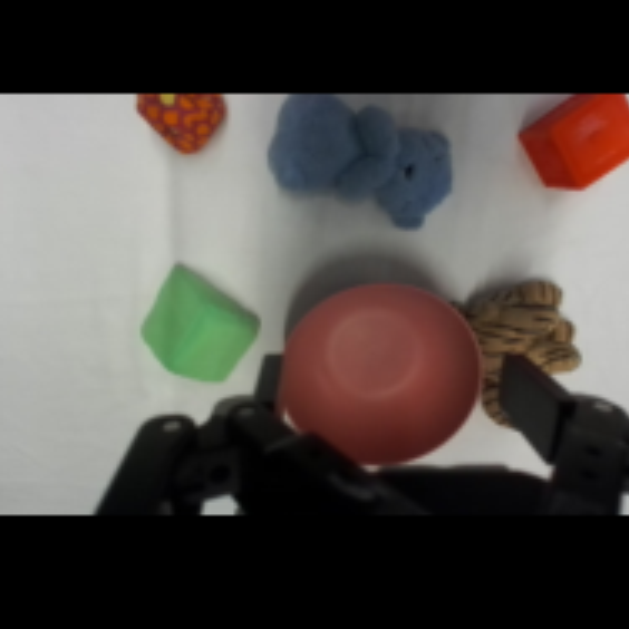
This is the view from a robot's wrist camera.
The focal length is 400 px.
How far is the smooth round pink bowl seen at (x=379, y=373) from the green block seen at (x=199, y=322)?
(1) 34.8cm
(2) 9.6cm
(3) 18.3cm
3
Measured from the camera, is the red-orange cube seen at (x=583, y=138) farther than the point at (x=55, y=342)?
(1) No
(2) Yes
1
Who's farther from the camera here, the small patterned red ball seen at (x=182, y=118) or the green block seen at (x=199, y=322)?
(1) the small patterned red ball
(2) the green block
2
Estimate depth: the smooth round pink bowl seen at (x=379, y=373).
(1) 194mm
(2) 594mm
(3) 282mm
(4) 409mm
4
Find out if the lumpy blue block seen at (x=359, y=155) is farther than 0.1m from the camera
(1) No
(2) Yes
2
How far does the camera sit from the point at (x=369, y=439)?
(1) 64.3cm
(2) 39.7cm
2
